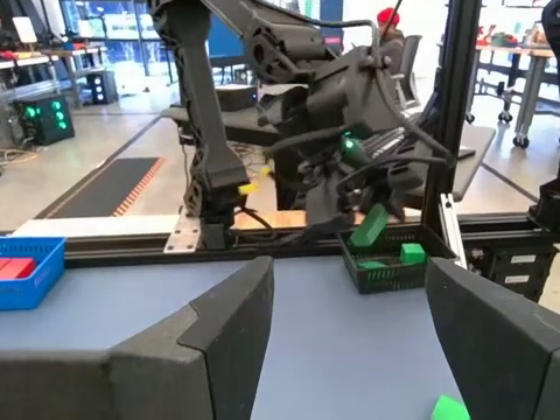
Counting only the direction the gripper points, the tray seen at (372, 277) is ahead of the jaw tips by 37cm.
The lateral shift required before the jaws line up with the tray seen at (372, 277) is 7cm to the right.
